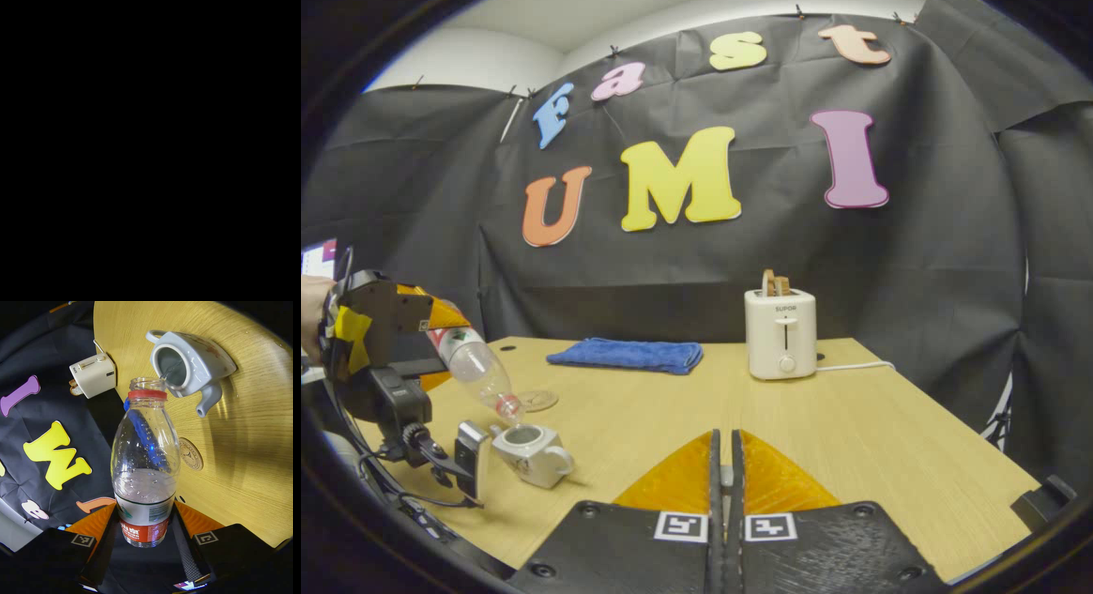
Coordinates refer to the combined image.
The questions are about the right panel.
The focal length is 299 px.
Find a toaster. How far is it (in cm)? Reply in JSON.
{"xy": [780, 333], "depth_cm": 50.9}
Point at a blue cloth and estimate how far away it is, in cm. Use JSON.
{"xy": [625, 354], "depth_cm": 63.0}
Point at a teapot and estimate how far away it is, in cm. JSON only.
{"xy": [531, 454], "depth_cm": 18.7}
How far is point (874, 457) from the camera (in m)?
0.254
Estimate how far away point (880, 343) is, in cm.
68.8
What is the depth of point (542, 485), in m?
0.194
